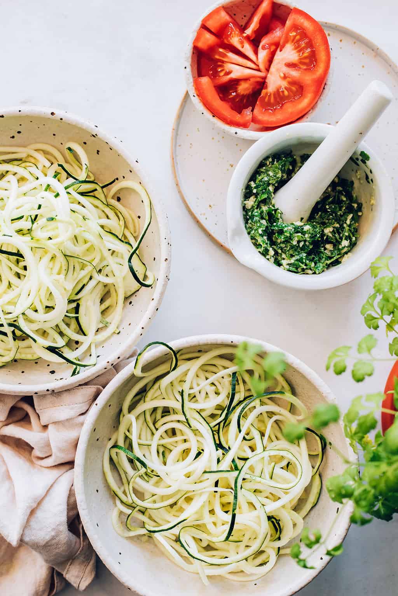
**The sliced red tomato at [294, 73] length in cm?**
about 7.9cm

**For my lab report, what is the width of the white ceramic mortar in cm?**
about 11.3cm

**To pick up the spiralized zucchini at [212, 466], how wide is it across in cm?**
about 17.2cm

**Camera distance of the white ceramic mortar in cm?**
about 57.9cm

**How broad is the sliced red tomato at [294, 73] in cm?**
about 3.9cm

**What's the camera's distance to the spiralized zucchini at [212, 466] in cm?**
about 55.2cm

